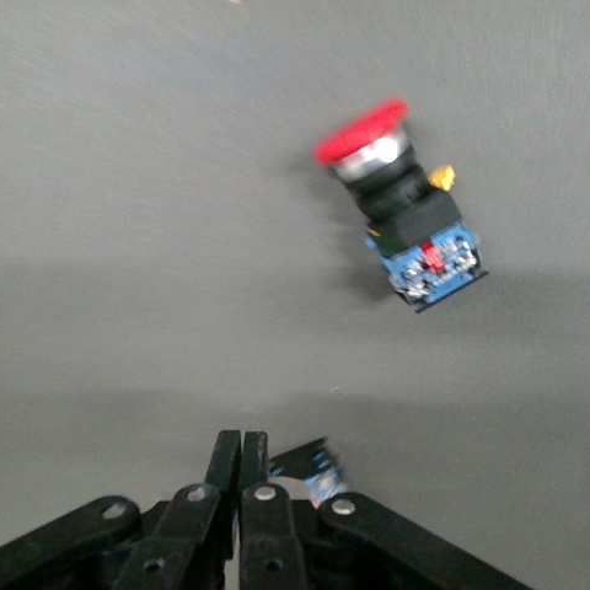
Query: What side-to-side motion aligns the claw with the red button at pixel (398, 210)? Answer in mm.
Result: 58 mm to the right
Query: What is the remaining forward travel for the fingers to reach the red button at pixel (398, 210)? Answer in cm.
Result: About 2.3 cm
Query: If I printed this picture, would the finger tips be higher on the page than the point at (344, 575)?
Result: Yes
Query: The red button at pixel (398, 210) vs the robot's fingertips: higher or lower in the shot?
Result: Higher
